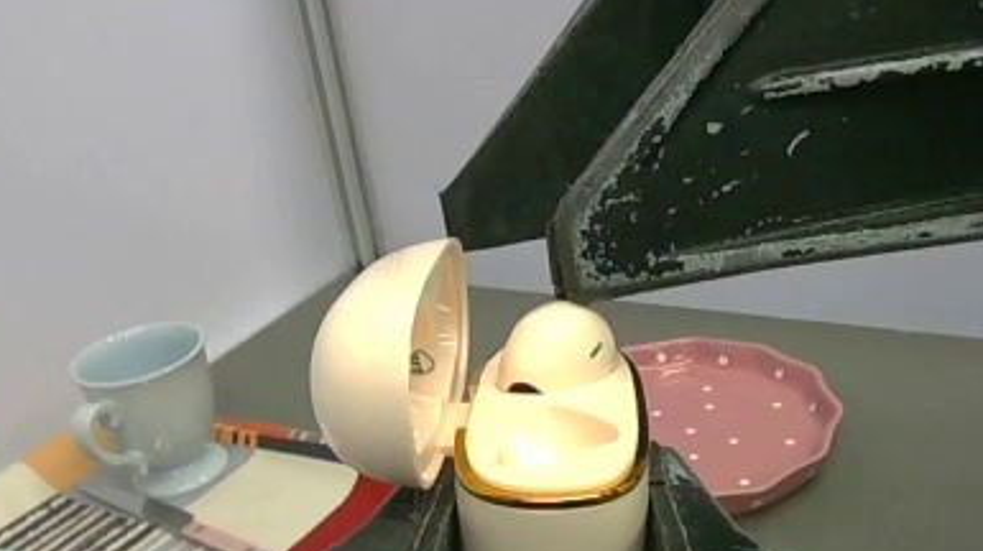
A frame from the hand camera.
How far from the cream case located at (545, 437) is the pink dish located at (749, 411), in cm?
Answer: 56.3
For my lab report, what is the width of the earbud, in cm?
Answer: 1.5
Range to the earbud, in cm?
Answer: 13.2
